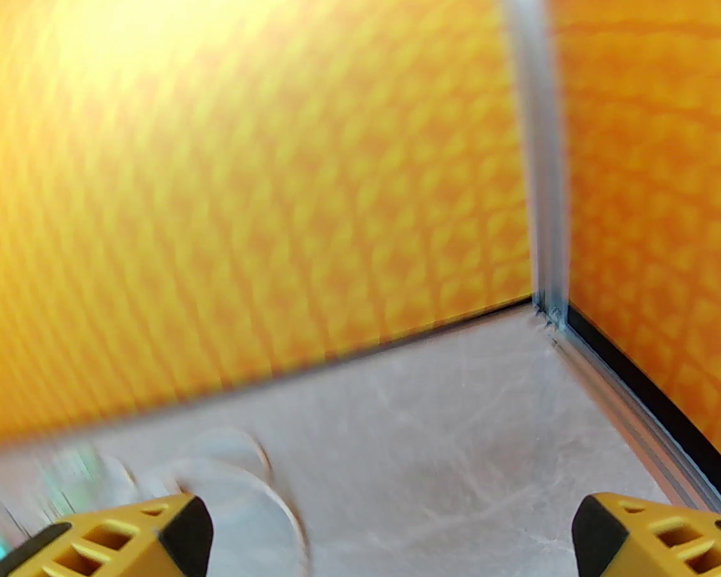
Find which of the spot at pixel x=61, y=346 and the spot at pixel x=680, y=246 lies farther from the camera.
The spot at pixel x=61, y=346 is the more distant one.
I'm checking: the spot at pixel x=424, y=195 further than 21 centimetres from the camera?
yes
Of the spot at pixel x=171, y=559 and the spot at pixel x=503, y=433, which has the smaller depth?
The spot at pixel x=171, y=559 sits closer.
